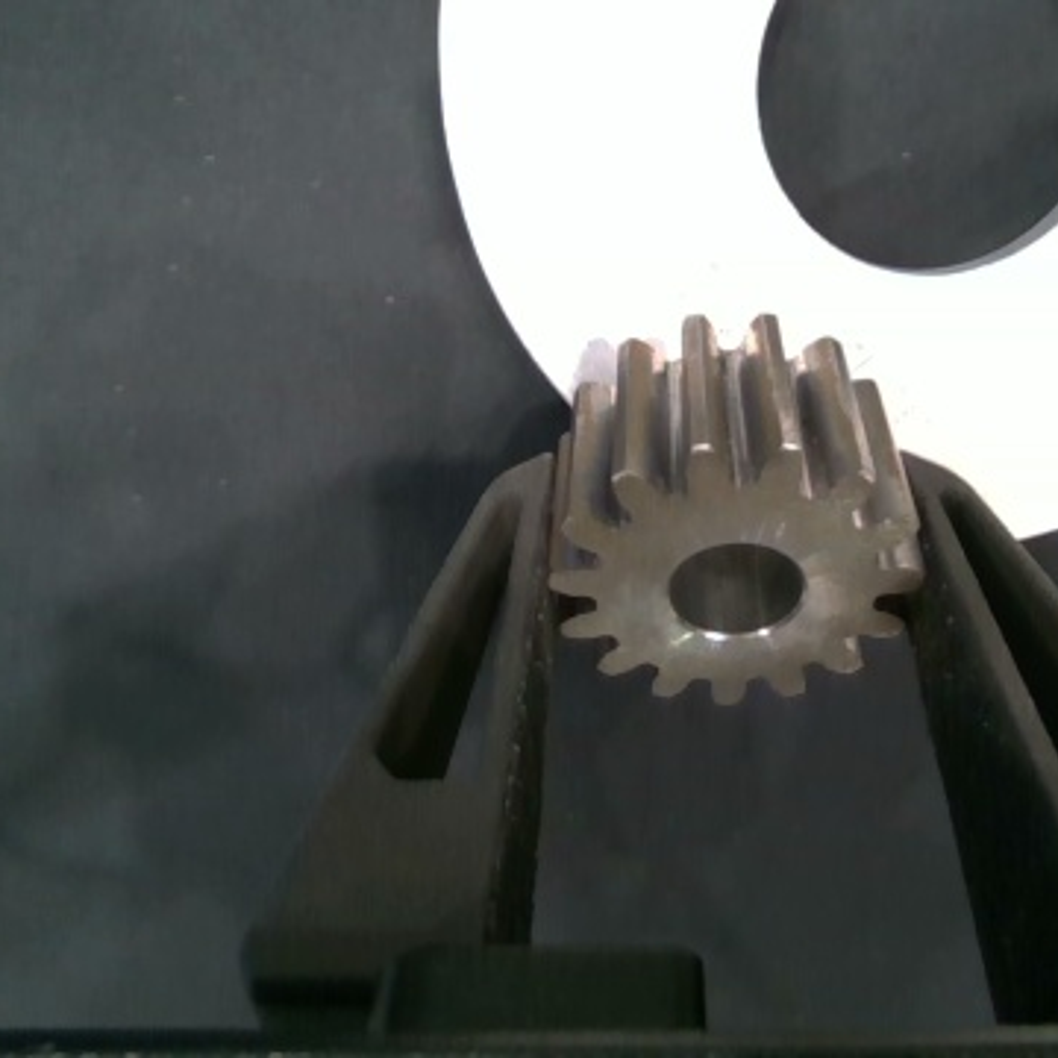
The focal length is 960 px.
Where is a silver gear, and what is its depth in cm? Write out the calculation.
Pixel: (733, 548)
Edge pixels: (559, 511), (912, 511)
Size in the image = 912 - 559 = 353 px
Real size ≈ 3.7 cm
Depth = focal length * real size / size in the image = 960 * 3.7 / 353 = 10.1 cm
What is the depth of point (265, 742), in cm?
18.2
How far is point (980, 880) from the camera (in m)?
0.090
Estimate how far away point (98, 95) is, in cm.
14.1
